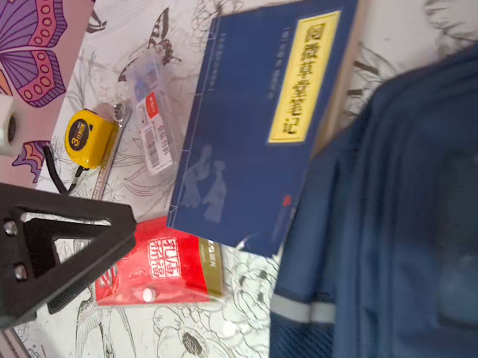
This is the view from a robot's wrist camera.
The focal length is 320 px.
- If the picture loses rows of pixels from its top, does the red packet near x=170, y=270 outlast the book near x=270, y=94?
- yes
- Sweeping your eyes left to right across the picture, which one do you see second, the book or the red packet near x=170, y=270?
- the book
- To crop this photo so the book stays in but the red packet near x=170, y=270 is cut off, which side should I trim from, right or left?
- left
